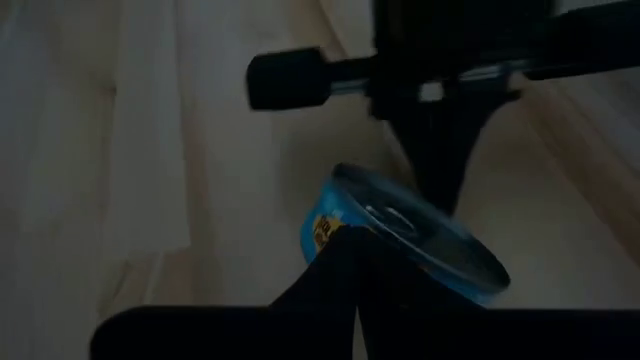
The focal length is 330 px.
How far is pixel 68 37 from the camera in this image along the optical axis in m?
0.268

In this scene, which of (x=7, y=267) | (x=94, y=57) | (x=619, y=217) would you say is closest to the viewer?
(x=7, y=267)

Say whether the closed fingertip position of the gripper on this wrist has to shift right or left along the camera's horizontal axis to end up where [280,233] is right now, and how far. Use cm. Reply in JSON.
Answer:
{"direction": "left", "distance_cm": 3.4}

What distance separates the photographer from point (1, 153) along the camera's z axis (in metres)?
0.205

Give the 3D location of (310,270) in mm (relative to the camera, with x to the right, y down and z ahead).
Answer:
(-2, 20, 72)

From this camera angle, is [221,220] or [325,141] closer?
[221,220]

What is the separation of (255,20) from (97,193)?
199 millimetres

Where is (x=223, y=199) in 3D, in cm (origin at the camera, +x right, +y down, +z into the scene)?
(-5.9, 1.1, 19.7)

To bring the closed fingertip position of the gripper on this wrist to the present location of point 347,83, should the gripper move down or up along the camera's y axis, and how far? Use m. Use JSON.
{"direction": "up", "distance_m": 0.065}

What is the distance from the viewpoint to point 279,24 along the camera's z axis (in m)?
0.293

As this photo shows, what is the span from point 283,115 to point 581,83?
25.5cm

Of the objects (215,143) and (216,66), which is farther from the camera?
(216,66)

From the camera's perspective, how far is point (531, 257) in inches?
7.40

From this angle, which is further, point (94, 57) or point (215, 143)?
point (94, 57)

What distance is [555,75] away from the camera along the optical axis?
14.3 cm

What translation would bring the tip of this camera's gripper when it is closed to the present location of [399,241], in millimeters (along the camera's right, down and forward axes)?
(16, 2, 3)

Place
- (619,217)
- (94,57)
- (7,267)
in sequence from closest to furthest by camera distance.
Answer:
(7,267)
(619,217)
(94,57)

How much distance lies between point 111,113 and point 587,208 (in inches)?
12.91

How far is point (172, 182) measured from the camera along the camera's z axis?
201 millimetres

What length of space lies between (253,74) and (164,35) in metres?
0.181

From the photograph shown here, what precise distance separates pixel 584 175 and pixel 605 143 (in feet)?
0.137

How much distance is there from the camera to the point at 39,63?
250 millimetres

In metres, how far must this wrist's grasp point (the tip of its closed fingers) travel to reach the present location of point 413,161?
0.072

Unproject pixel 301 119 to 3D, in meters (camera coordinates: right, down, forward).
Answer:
(-0.014, -0.045, 0.234)

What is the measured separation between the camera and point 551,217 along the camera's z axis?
0.665 feet

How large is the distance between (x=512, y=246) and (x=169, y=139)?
22.8cm

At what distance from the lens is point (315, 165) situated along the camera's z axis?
21.4cm
